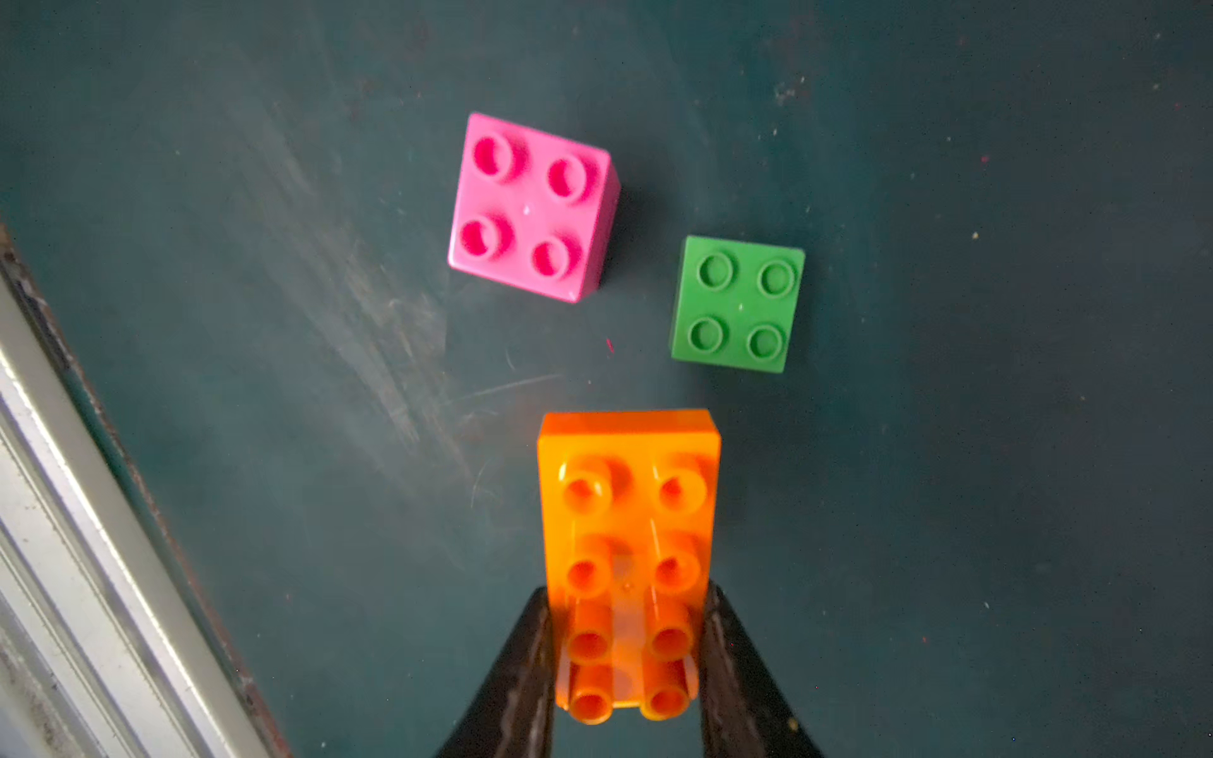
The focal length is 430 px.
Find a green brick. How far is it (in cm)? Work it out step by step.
Location: (739, 285)
Endpoints: (677, 296), (794, 312)
Span in pixels = sqrt((794 - 677)^2 + (312 - 296)^2) = 118 px
Physical span ≈ 3.2 cm
Depth = focal length * physical span / span in pixels = 430 * 3.2 / 118 = 11.7 cm
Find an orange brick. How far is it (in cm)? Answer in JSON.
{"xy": [629, 469], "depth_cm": 7.7}
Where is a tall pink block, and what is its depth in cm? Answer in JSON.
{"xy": [537, 198], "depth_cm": 9.6}
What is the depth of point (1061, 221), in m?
0.131
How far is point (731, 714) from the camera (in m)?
0.066
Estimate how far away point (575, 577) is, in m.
0.079
